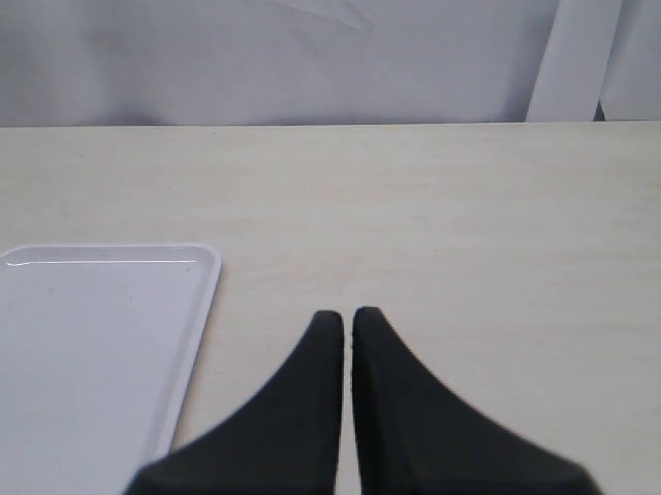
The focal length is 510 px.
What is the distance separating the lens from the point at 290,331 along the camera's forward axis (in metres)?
0.380

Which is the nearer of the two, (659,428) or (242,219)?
(659,428)

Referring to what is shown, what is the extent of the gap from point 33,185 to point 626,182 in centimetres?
65.5

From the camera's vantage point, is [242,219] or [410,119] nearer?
[242,219]

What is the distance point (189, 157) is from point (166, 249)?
0.208m

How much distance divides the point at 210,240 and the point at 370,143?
0.275 metres

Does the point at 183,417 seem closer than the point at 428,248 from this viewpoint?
Yes

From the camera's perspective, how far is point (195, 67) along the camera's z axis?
27.14 inches

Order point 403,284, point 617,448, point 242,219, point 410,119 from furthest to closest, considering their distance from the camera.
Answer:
point 410,119, point 242,219, point 403,284, point 617,448

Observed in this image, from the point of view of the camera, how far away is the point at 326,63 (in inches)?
27.14

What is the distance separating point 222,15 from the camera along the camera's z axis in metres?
0.654

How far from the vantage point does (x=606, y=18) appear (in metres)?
0.640

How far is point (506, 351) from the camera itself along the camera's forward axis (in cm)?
36.3

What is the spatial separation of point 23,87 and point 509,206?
0.650m

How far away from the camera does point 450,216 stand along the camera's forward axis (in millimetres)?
512

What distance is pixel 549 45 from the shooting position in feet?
2.173

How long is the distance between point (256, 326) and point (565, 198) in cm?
35.8

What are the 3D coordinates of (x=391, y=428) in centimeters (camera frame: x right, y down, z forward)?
(0.8, 2.6, 6.7)

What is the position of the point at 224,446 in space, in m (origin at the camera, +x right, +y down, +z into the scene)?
(-0.013, 0.026, 0.062)

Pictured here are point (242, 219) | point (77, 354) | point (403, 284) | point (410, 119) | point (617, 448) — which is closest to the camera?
point (617, 448)

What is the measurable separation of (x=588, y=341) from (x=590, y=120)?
45.0 centimetres

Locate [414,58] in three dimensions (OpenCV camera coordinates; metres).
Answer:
(0.114, -0.227, 0.685)

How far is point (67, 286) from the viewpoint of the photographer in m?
0.424
